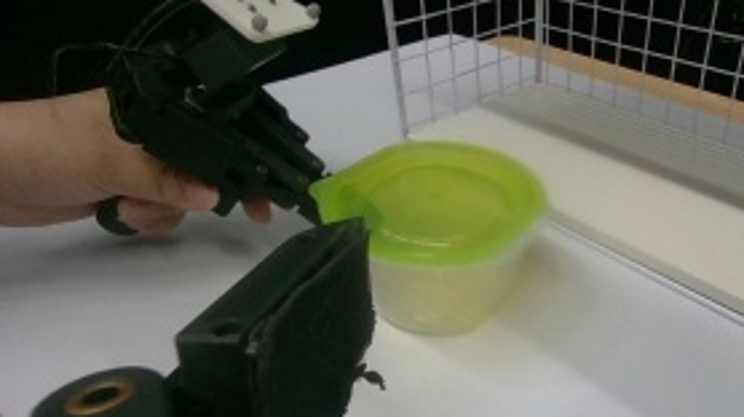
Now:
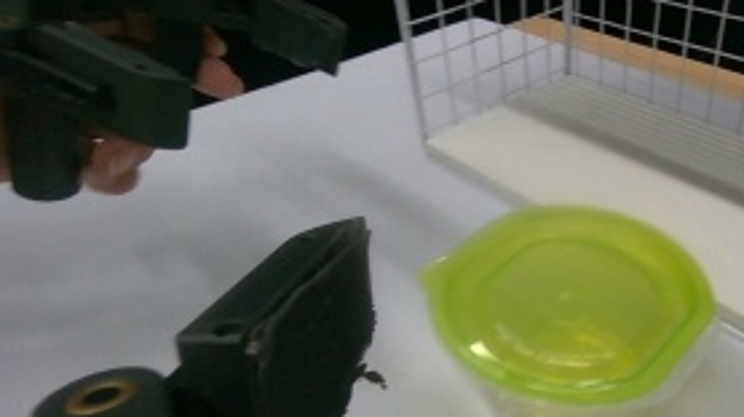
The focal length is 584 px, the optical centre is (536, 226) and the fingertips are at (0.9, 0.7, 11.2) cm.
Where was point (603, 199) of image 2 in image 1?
[571, 186]
